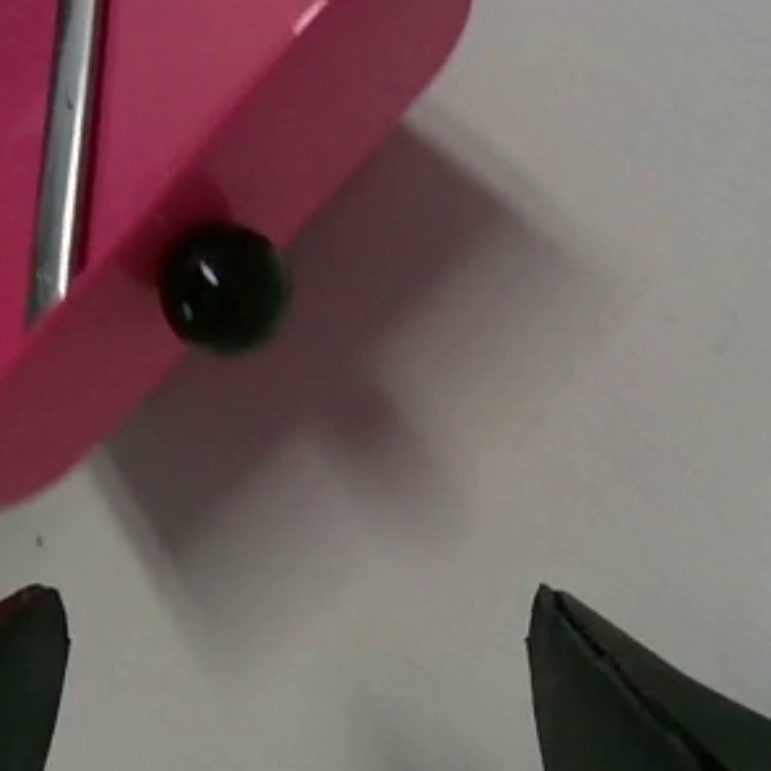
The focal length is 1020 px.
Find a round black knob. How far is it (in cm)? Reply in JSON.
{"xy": [225, 282], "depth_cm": 22.6}
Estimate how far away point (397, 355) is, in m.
0.342
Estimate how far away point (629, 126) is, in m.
0.318
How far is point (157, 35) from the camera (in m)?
0.269
